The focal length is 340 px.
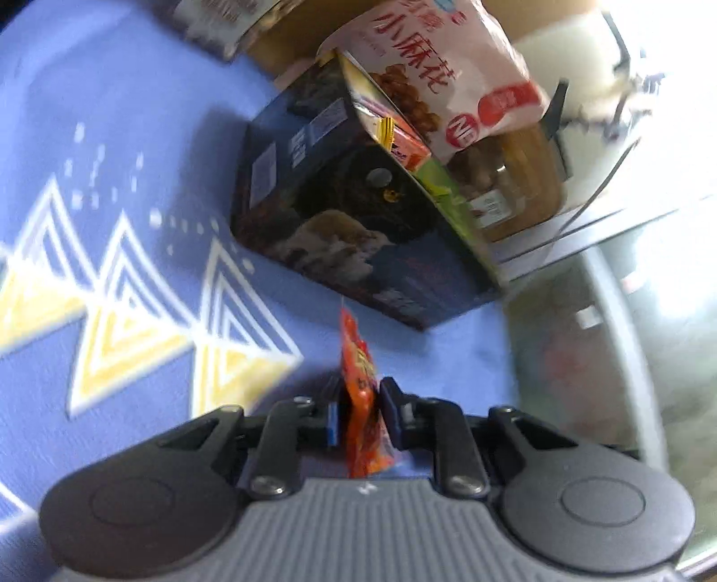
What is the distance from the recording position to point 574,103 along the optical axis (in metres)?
0.34

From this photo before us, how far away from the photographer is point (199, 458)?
0.07 meters

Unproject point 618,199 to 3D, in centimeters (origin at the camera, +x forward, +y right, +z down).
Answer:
(51.4, 51.4, -22.4)

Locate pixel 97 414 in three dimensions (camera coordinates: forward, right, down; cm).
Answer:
(7.1, -7.9, 3.1)

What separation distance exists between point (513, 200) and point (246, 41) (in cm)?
35.0

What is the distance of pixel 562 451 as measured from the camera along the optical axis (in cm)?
6.7

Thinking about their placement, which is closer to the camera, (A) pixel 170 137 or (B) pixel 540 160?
(A) pixel 170 137

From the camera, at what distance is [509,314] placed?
622mm

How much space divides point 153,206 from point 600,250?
693 millimetres

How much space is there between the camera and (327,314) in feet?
0.61

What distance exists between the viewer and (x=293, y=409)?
97 millimetres

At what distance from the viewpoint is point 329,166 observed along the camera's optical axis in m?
0.12

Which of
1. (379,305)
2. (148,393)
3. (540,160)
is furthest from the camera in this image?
(540,160)

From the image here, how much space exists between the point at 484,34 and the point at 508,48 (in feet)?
0.13

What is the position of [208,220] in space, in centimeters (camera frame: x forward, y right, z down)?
(13.6, -7.1, -4.0)

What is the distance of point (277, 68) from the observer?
268 millimetres

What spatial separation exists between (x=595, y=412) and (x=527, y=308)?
244mm

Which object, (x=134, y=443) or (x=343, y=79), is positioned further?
(x=343, y=79)

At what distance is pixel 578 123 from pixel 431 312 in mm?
403

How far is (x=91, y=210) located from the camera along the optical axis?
0.282 ft

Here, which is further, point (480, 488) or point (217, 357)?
point (217, 357)

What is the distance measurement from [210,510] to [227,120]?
209 mm

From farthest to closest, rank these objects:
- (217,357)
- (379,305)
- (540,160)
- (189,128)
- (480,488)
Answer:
1. (540,160)
2. (379,305)
3. (189,128)
4. (217,357)
5. (480,488)
